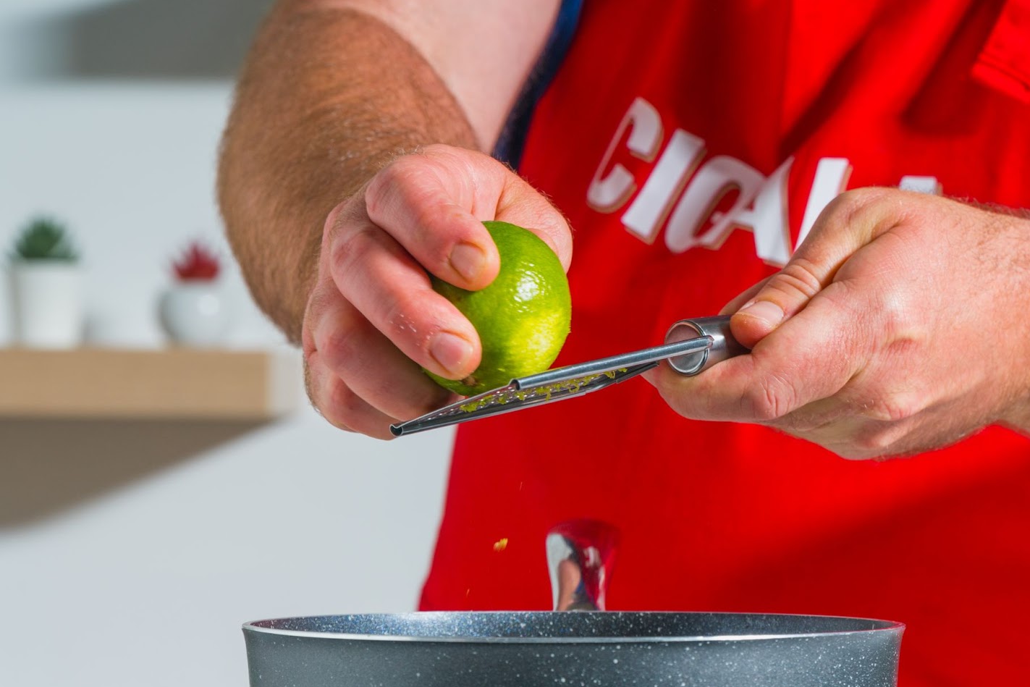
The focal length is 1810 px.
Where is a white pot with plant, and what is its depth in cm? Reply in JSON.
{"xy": [45, 287], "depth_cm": 155.1}
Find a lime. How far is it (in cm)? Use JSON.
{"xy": [515, 310], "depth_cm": 63.3}
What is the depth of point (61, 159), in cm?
168.3
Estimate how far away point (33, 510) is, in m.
1.675
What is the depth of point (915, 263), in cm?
63.7
